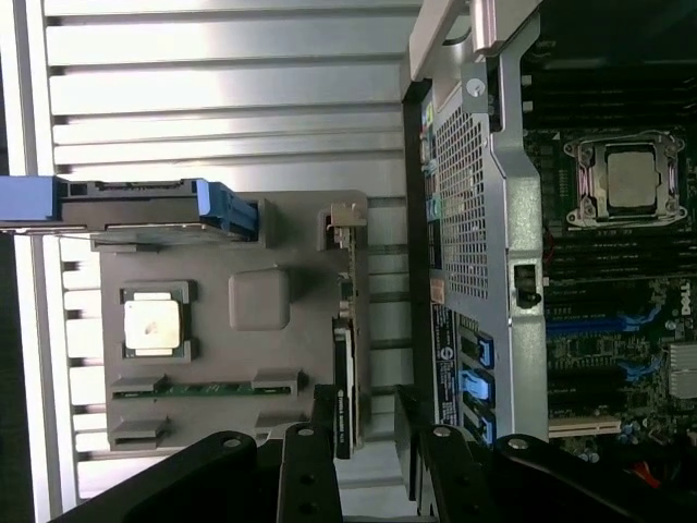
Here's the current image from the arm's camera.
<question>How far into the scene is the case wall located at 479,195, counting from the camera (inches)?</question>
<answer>The camera is 8.9 inches from the case wall located at 479,195.</answer>
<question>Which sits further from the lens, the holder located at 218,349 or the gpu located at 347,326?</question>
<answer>The holder sits farther back.</answer>
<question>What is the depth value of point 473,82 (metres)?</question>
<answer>Somewhere near 0.205 metres.</answer>
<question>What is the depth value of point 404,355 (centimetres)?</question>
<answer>About 36.4 centimetres from the camera.</answer>
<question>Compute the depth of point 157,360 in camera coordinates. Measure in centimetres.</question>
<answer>The camera is 33.7 centimetres from point 157,360.</answer>
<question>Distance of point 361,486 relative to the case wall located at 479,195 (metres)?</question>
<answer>Best guess: 0.272 metres.</answer>
